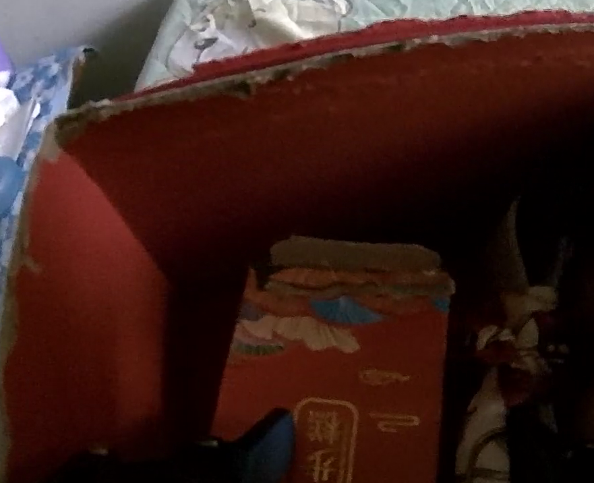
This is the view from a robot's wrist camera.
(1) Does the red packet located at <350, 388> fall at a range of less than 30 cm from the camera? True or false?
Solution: true
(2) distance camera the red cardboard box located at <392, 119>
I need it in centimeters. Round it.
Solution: ~16 cm
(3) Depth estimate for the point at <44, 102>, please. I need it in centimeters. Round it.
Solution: ~42 cm
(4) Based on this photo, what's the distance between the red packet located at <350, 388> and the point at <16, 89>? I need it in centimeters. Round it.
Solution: ~47 cm
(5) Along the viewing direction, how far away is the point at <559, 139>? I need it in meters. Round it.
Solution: ~0.17 m
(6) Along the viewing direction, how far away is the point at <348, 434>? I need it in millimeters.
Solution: ~154 mm
